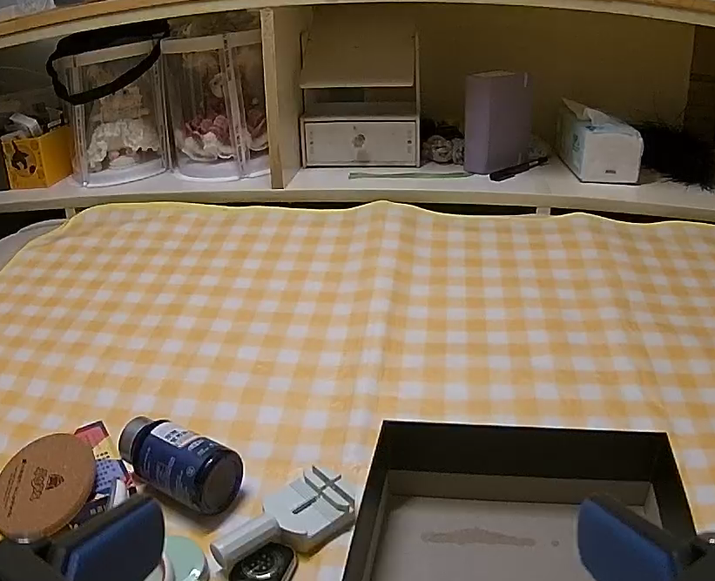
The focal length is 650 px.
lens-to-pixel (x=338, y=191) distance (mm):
854
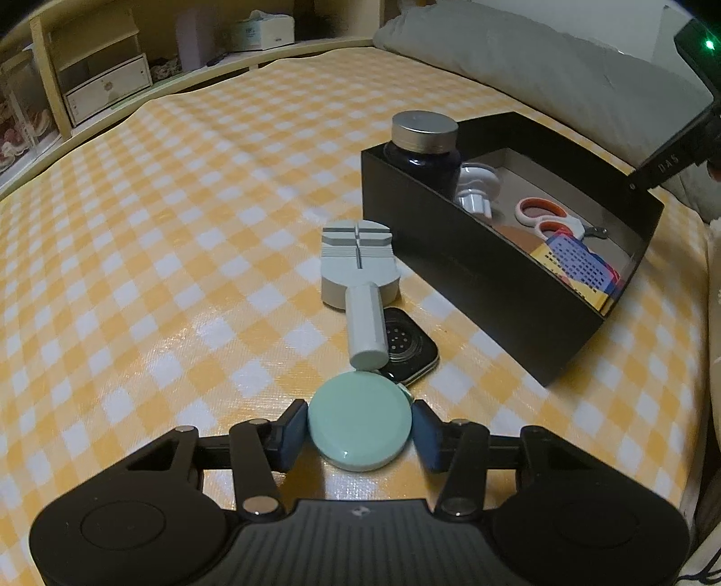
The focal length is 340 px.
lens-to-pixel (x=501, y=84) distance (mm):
449
